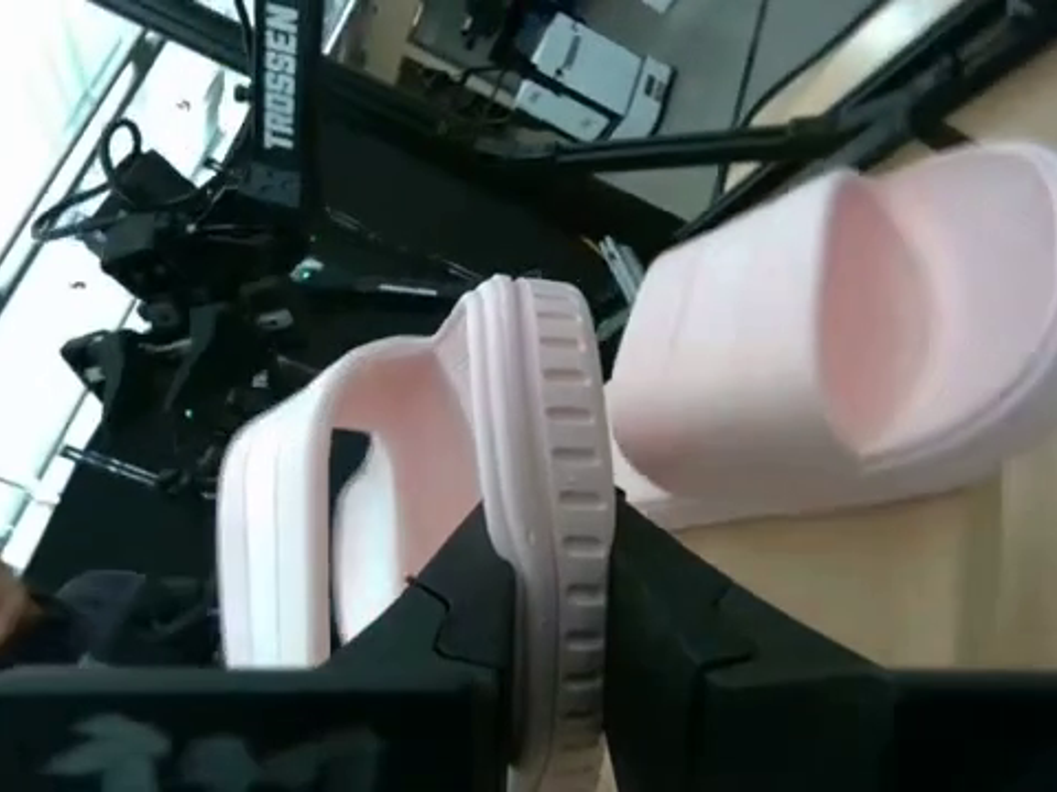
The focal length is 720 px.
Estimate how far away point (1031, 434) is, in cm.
15.5
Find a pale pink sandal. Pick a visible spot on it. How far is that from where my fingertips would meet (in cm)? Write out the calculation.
Where the fingertips would meet: pixel (543, 522), depth: about 10.9 cm
Pale pink sandal: pixel (875, 333), depth: about 18.2 cm
Forward = object depth - fingertip depth = 18.2 - 10.9 = 7.3 cm
Right of the fingertips: about 9.2 cm
Down from the fingertips: about -3.6 cm
Distance = sqrt(forward^2 + right^2 + down^2) = sqrt(7.3^2 + 9.2^2 + (-3.6)^2) = 12.3 cm
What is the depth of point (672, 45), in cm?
425.2
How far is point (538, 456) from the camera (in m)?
0.087
